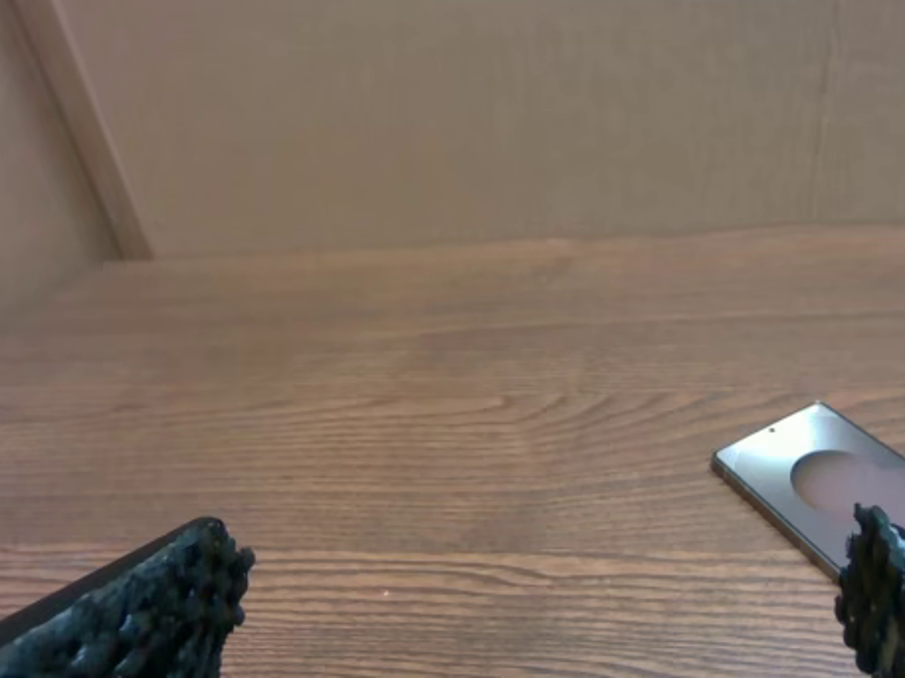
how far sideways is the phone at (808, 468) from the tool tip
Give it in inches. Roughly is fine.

My estimate is 5 in to the right.

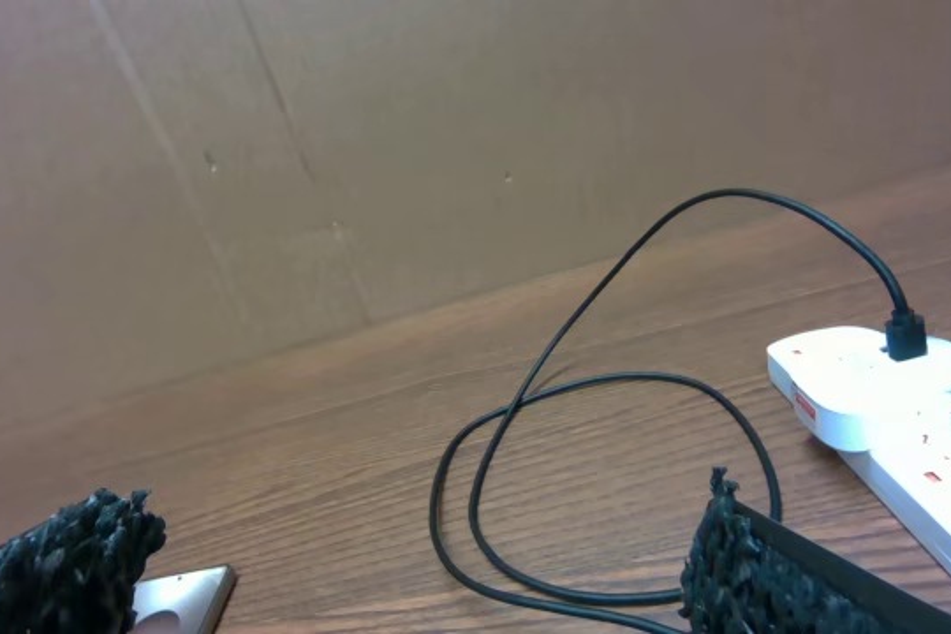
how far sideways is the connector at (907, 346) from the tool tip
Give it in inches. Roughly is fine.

My estimate is 9 in to the right.

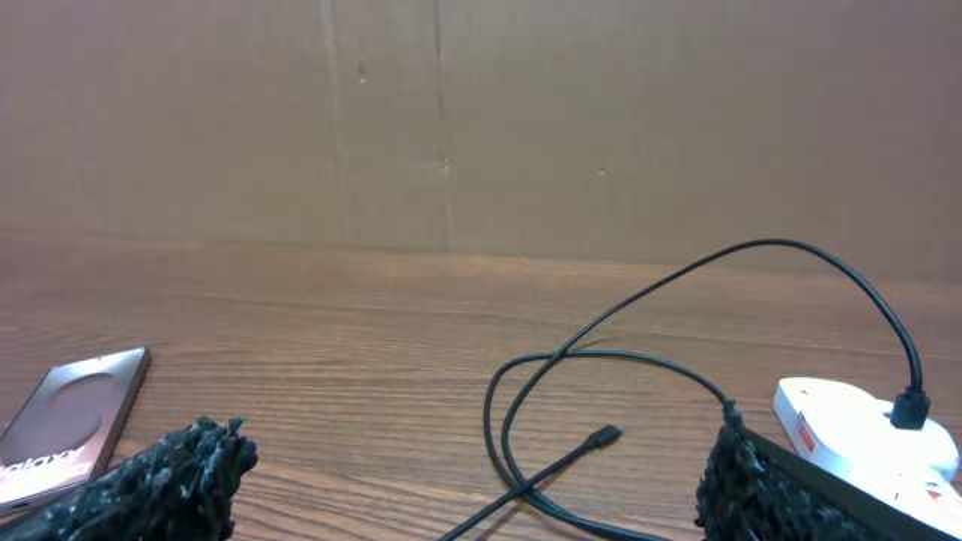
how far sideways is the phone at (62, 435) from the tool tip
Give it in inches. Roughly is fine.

My estimate is 12 in to the left.

